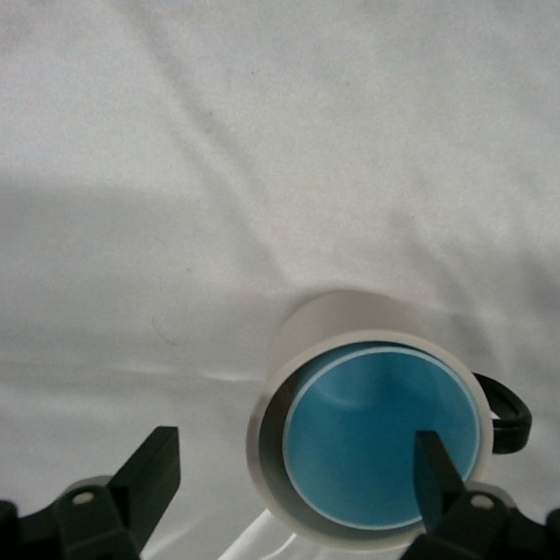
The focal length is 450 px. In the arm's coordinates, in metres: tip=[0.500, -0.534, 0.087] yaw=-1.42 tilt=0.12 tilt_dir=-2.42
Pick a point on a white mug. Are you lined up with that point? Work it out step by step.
White mug: at (341, 317)
Spot straight below the gripper: (297, 448)
Offset right in the image ~ 0.020 m
Offset up in the image ~ 0.040 m
Image right, in the arm's axes = (cos(yaw), sin(yaw)) = (cos(-1.42), sin(-1.42)) = (0.150, -0.989)
Image up, in the arm's axes = (-sin(yaw), cos(yaw)) = (0.989, 0.150)
Move = offset right * image right + offset up * image up = 0.020 * (0.150, -0.989) + 0.040 * (0.989, 0.150) = (0.043, -0.014) m
Target = tip + move = (0.500, -0.534) + (0.043, -0.014) = (0.543, -0.548) m
Distance to move = sqrt(0.043**2 + (-0.014)**2) = 0.045 m
Lined up (within 0.02 m)? 0.045 >= 0.02, so no
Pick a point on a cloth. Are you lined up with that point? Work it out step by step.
Cloth: at (183, 175)
Spot straight below the gripper: (297, 448)
Offset right in the image ~ -0.054 m
Offset up in the image ~ 0.105 m
Image right, in the arm's axes = (cos(yaw), sin(yaw)) = (cos(-1.42), sin(-1.42)) = (0.150, -0.989)
Image up, in the arm's axes = (-sin(yaw), cos(yaw)) = (0.989, 0.150)
Move = offset right * image right + offset up * image up = -0.054 * (0.150, -0.989) + 0.105 * (0.989, 0.150) = (0.096, 0.069) m
Target = tip + move = (0.500, -0.534) + (0.096, 0.069) = (0.596, -0.465) m
Distance to move = sqrt(0.096**2 + 0.069**2) = 0.118 m
Lined up (within 0.02 m)? 0.118 >= 0.02, so no
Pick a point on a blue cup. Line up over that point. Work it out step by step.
Blue cup: at (379, 436)
Spot straight below the gripper: (297, 448)
Offset right in the image ~ 0.038 m
Offset up in the image ~ -0.020 m (measured in the arm's xy plane; from this camera angle, the point appears above the landing spot)
Image right, in the arm's axes = (cos(yaw), sin(yaw)) = (cos(-1.42), sin(-1.42)) = (0.150, -0.989)
Image up, in the arm's axes = (-sin(yaw), cos(yaw)) = (0.989, 0.150)
Move = offset right * image right + offset up * image up = 0.038 * (0.150, -0.989) + (-0.020) * (0.989, 0.150) = (-0.014, -0.041) m
Target = tip + move = (0.500, -0.534) + (-0.014, -0.041) = (0.486, -0.575) m
Distance to move = sqrt((-0.014)**2 + (-0.041)**2) = 0.043 m
Lined up to begin with (within 0.02 m)? 0.043 >= 0.02, so no
